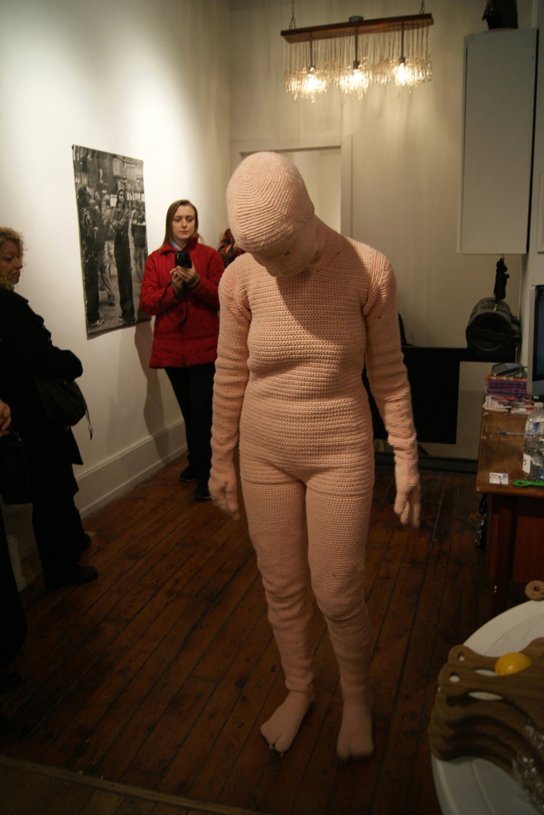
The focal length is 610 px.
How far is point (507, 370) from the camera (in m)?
2.461
